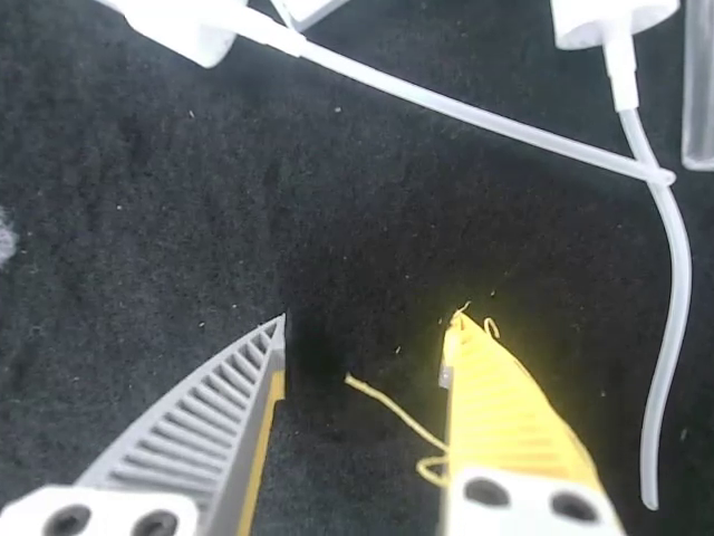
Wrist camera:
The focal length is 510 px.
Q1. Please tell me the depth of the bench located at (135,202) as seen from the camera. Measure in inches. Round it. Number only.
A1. 5

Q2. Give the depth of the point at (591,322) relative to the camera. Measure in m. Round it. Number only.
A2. 0.13

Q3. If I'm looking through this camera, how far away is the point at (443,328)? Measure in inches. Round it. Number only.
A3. 5

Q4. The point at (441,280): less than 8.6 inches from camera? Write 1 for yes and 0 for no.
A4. 1

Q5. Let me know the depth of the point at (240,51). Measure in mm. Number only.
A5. 123

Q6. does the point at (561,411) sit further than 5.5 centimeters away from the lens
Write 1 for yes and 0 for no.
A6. 1

